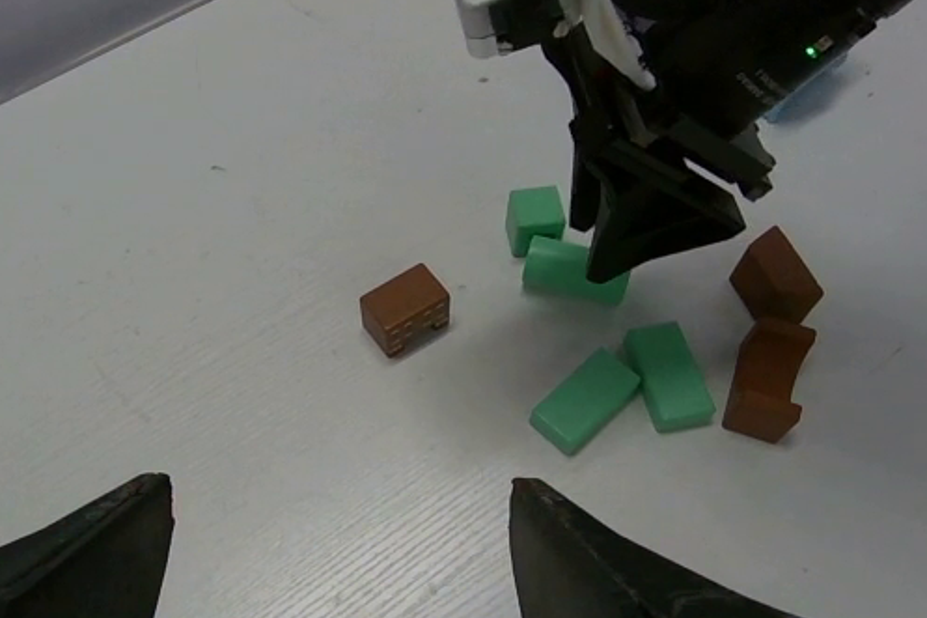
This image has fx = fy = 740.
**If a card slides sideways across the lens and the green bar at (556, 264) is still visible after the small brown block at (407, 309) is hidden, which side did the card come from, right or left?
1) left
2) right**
1

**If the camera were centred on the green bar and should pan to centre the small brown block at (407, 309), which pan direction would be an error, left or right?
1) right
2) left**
1

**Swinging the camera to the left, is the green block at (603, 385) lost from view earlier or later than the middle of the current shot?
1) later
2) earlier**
2

